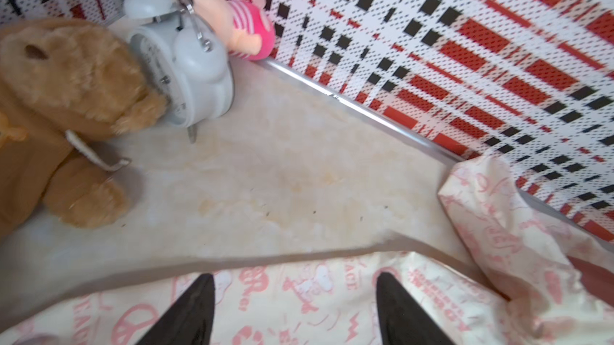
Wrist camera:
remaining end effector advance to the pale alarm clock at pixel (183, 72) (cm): 16.4
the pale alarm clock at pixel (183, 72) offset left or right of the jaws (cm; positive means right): -9.9
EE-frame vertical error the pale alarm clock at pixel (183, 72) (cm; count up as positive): +4.6
